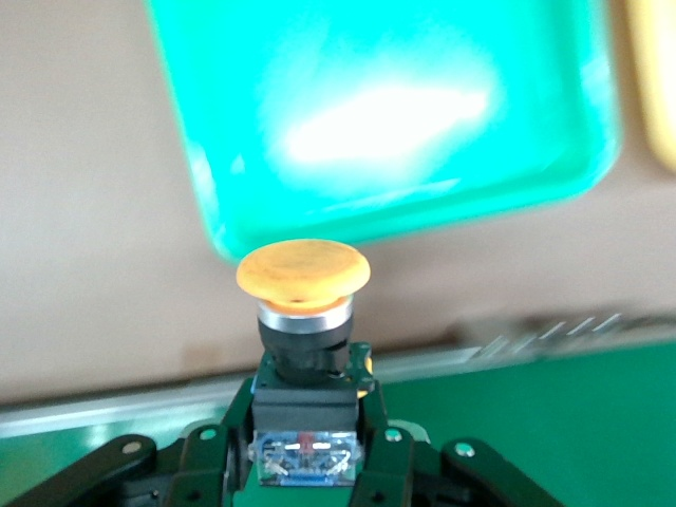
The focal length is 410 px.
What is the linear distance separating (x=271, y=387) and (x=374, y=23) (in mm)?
233

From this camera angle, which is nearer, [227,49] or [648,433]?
[648,433]

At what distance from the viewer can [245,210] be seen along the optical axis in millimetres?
280

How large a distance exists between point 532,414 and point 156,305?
257 mm

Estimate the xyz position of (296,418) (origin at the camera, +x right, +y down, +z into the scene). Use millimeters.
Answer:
(-14, 51, 127)

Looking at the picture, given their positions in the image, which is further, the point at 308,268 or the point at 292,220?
the point at 292,220

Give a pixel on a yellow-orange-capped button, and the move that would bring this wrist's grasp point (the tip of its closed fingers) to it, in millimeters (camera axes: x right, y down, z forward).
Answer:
(303, 273), offset (0, -54, -39)

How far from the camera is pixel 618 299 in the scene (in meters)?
0.27

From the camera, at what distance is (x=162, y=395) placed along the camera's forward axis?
9.64 inches

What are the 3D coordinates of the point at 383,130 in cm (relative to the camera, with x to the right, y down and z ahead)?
(2.8, -8.2, 26.8)

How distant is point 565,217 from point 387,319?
136 millimetres

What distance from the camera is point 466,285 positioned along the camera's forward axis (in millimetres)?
278

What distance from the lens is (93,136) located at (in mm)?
285

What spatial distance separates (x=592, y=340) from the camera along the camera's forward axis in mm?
215

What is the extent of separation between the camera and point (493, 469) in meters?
0.10

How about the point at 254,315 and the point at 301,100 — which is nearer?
the point at 301,100

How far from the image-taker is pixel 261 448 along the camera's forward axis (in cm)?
13.0

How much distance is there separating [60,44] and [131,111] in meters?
0.06
